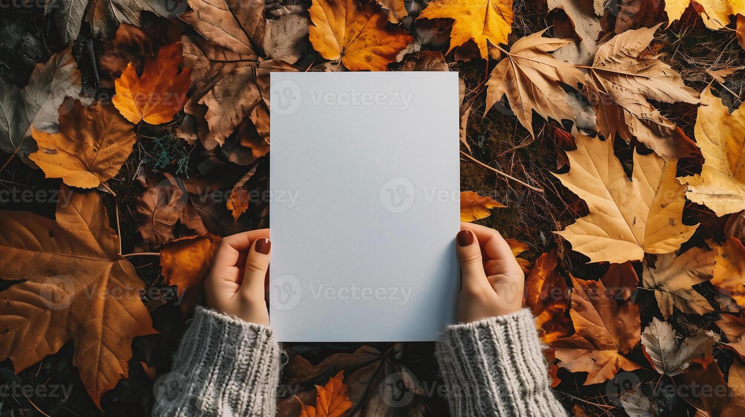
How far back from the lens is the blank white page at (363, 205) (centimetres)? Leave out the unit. 40.5
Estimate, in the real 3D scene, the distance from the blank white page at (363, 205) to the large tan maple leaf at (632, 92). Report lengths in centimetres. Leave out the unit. 26.2
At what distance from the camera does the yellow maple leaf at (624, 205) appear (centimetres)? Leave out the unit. 41.7
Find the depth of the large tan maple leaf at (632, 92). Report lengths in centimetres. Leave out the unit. 43.8
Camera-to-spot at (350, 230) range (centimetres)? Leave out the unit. 40.4
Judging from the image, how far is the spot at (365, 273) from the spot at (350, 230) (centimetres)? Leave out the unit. 3.8
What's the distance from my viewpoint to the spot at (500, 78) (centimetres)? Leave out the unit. 43.7
